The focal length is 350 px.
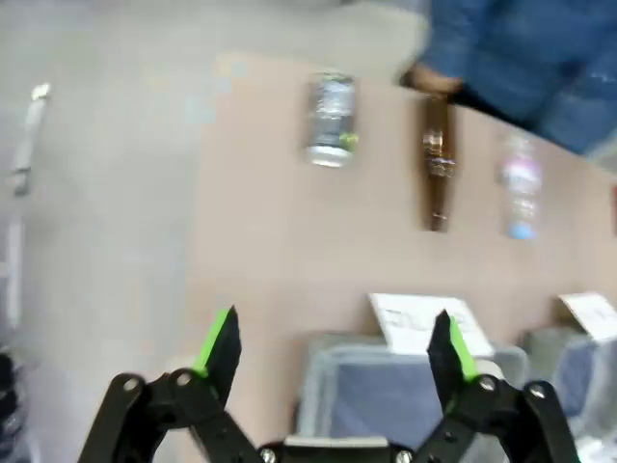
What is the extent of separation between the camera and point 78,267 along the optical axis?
3.854 ft

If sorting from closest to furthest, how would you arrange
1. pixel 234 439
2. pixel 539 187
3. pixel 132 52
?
pixel 234 439 → pixel 539 187 → pixel 132 52

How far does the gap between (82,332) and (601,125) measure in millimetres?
1704

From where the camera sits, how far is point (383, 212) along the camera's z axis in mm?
450

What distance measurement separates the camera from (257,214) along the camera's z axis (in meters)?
0.419

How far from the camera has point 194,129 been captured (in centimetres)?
131.3

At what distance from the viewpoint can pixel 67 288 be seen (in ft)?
3.794

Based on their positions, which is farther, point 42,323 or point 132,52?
point 132,52

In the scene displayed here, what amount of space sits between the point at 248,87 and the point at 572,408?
31.55 inches

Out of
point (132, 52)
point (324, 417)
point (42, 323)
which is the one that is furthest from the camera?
point (132, 52)

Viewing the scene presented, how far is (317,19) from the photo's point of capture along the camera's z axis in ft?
4.842

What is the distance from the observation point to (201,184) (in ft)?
1.344

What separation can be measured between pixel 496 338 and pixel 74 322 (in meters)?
1.411

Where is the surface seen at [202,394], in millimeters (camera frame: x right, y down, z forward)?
(-29, 44, 87)

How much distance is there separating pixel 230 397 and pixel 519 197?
0.511m

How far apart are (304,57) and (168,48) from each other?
61.9 centimetres

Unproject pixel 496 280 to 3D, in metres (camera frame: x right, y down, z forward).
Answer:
(0.283, 0.066, 0.474)

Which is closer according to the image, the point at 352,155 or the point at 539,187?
the point at 352,155

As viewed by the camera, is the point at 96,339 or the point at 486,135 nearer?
the point at 486,135

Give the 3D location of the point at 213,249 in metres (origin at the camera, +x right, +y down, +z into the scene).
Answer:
(-0.113, 0.015, 0.405)

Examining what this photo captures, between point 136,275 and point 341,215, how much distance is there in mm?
1063

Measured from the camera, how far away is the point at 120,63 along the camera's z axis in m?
1.272

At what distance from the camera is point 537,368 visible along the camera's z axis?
1.331ft
